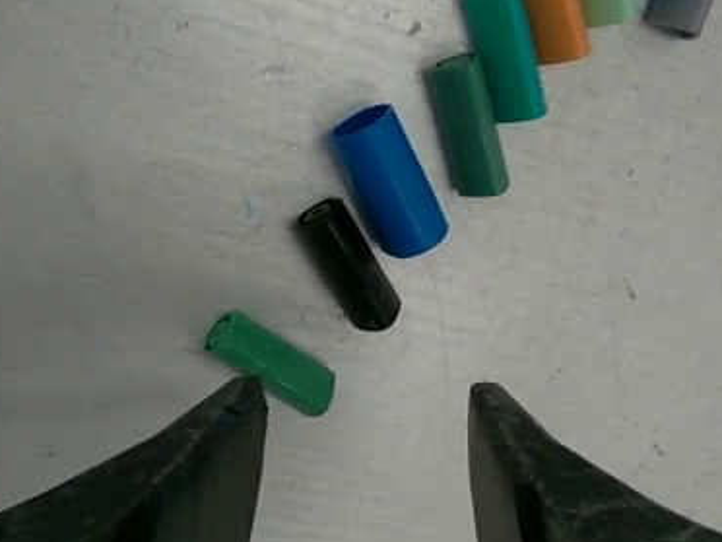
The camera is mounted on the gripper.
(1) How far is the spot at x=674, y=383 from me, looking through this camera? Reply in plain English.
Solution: It's 22.3cm away.
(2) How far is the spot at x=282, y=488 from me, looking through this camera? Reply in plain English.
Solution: It's 19.3cm away.
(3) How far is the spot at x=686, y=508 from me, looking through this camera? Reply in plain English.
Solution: It's 24.2cm away.
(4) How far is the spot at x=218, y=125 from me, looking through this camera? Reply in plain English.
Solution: It's 16.0cm away.
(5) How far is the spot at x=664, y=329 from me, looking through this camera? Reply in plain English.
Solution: It's 21.5cm away.
